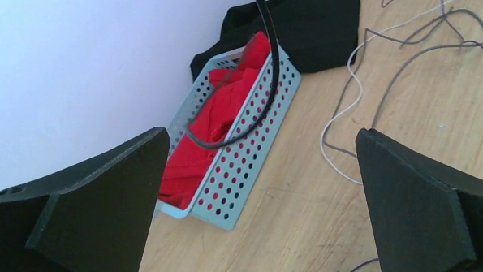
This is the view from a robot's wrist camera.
Q: If the gripper were to line up with the light blue perforated plastic basket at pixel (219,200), would it shift left or right?
A: left
Q: 20 centimetres forward along the gripper axis — would that still leave it short of the light blue perforated plastic basket? Yes or no?
A: no
